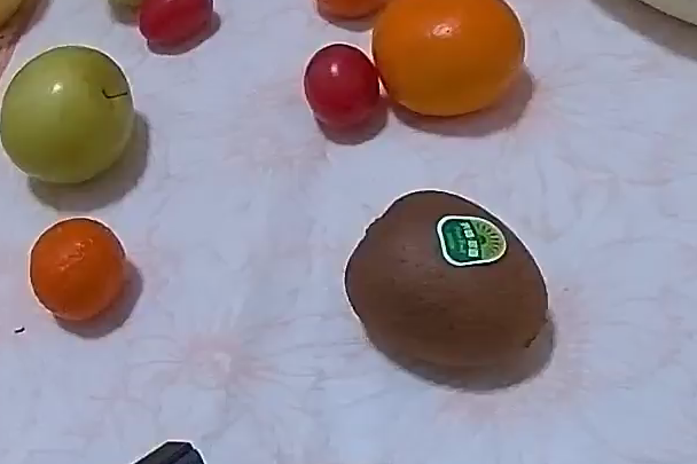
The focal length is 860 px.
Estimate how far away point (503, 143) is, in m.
0.332
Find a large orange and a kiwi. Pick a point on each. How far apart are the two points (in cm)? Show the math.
Large orange: pixel (445, 42), depth ≈ 31.1 cm
Kiwi: pixel (445, 285), depth ≈ 25.4 cm
Offset in the image plane ≈ 8.7 cm
Depth offset = 31.1 - 25.4 = 5.7 cm
Total distance = √(offset in the image plane² + depth offset²) = √(8.7² + 5.7²) = 10.4 cm
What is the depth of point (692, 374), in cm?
27.8
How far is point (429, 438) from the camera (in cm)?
26.6
